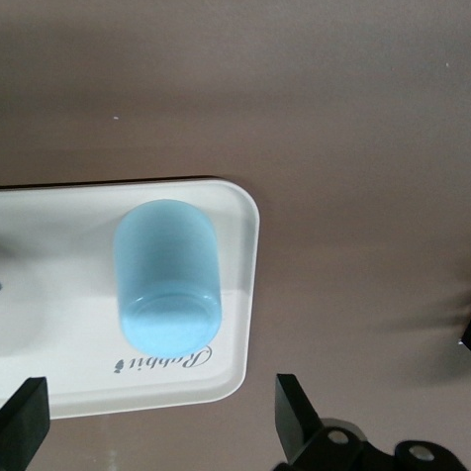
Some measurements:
How wide should I open the fingers to get around the light blue cup near (166,247)? (Unit: centimeters) Digits only.

5.9

How long is the light blue cup near (166,247), measured along its longest visible side? (Unit: centimeters) Digits only.

10.2

Find the distance between the light blue cup near (166,247) and the camera. (Unit: centimeters) Digits only.

22.0

